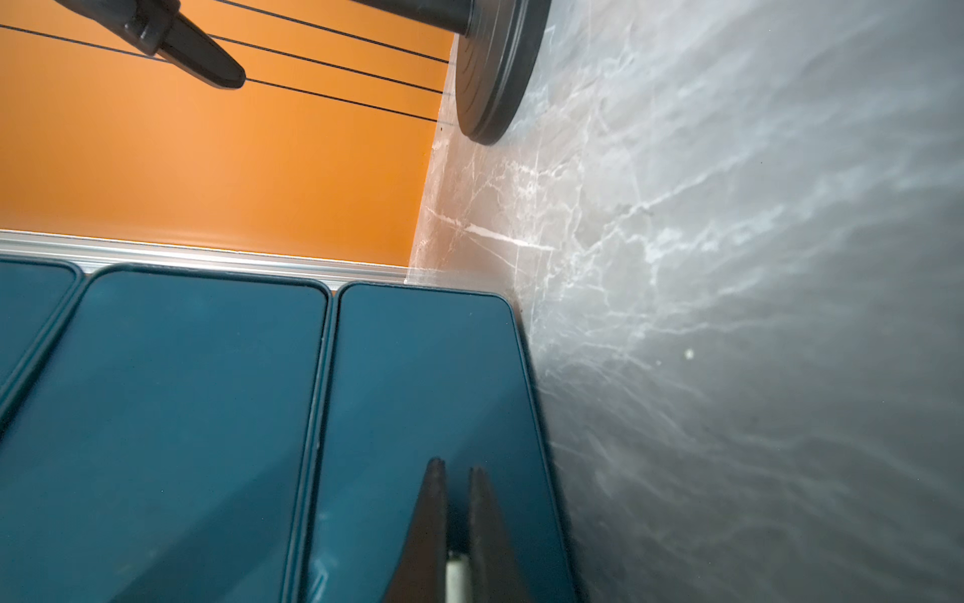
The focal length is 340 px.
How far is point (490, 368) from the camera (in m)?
0.128
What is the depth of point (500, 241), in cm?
18.0
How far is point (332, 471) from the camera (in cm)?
9.6
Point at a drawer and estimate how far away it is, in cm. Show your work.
Location: (418, 391)
Endpoints: (323, 443), (543, 443)
Size in pixels = 543 - 323 = 220 px
Physical size: about 7.1 cm
Depth = focal length * physical size / size in pixels = 340 * 7.1 / 220 = 11.0 cm
